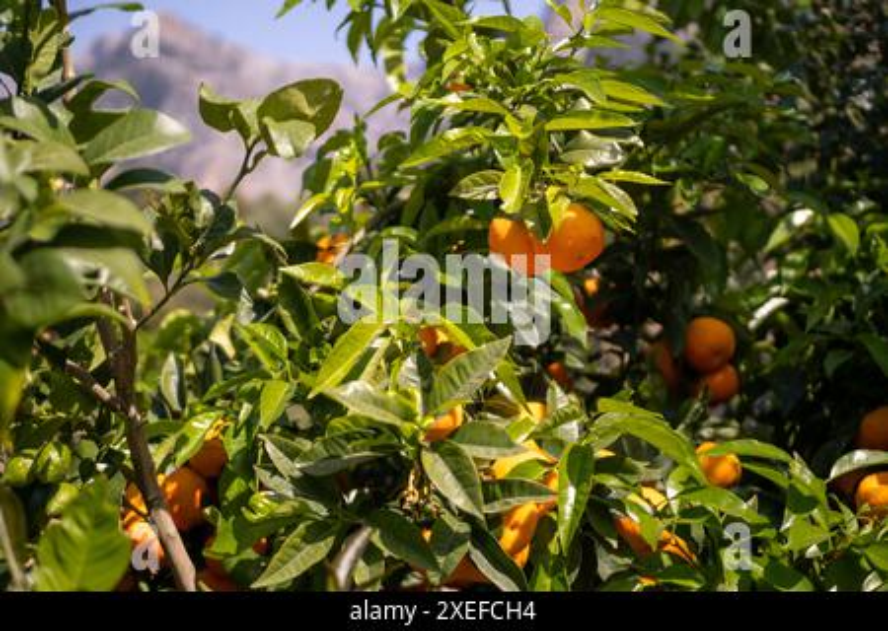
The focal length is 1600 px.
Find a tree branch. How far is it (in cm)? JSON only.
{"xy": [141, 442], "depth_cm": 159.4}
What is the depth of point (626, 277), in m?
2.293
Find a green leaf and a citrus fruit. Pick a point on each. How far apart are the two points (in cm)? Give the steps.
Green leaf: at (83, 545), depth ≈ 126.1 cm
Citrus fruit: at (575, 239), depth ≈ 177.3 cm
Offset in the image plane ≈ 50.4 cm
Depth offset = 177.3 - 126.1 = 51.2 cm
Straight-line distance = √(offset in the image plane² + depth offset²) = √(50.4² + 51.2²) = 71.8 cm
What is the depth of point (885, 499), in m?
1.862
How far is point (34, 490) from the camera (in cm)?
166.4
